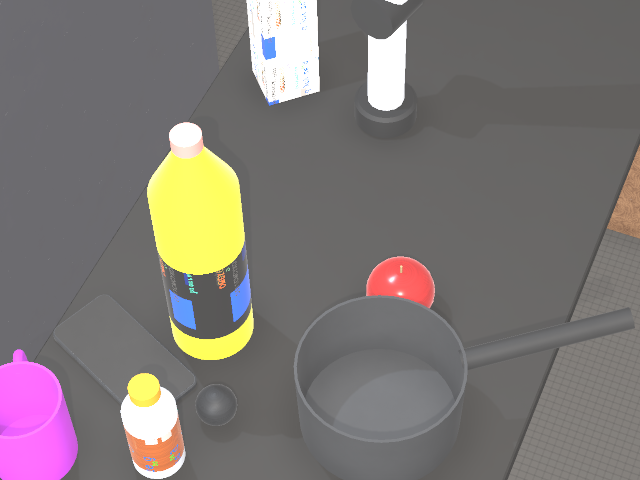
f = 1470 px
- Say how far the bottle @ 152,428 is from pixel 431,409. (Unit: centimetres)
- approx 30 cm
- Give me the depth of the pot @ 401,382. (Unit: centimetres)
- Maybe 153 cm.
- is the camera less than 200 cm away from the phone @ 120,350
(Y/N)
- Y
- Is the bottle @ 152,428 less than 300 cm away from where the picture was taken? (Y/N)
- Y
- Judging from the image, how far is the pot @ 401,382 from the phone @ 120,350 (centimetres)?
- Looks like 30 cm.
